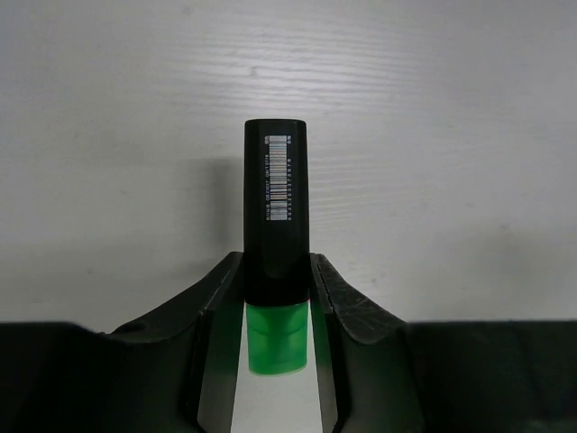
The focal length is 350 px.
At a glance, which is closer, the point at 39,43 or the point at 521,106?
the point at 39,43

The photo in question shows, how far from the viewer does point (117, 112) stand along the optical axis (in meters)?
0.165

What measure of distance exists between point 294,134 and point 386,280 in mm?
125

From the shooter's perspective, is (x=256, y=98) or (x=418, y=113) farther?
(x=418, y=113)

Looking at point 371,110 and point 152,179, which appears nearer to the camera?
point 152,179

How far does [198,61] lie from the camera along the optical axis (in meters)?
0.172

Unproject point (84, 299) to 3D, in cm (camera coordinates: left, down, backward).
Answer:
(10.1, 3.8, -17.1)

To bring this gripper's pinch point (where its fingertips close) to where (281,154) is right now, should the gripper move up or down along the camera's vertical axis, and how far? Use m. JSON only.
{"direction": "up", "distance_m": 0.042}

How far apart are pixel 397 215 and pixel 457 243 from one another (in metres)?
0.051

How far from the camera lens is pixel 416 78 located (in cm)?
20.8

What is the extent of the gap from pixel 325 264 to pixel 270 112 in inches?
3.82

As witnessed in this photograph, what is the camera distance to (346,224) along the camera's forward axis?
207 mm

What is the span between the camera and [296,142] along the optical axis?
0.135 m

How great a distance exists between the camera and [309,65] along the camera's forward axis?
0.617 feet

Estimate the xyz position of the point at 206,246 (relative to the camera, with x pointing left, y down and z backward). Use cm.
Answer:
(4.4, 1.3, -18.5)

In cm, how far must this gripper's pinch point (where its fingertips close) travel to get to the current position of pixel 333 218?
6.5

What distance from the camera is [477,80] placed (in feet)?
0.722

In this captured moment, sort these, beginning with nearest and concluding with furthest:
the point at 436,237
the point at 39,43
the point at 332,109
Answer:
1. the point at 39,43
2. the point at 332,109
3. the point at 436,237

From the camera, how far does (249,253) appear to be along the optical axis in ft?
0.452

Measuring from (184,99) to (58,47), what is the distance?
0.057m

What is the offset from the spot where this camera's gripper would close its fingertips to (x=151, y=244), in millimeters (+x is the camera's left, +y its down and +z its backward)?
(64, -5, -28)

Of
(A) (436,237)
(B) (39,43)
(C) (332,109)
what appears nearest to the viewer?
(B) (39,43)

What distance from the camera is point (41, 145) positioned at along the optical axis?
0.158m

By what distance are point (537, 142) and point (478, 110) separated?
0.185 ft

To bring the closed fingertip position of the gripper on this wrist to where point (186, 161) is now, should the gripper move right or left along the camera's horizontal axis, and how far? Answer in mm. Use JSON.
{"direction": "left", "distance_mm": 47}

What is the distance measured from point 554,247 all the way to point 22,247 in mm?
334

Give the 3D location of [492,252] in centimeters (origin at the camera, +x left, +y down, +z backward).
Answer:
(-13.9, 2.1, -24.2)
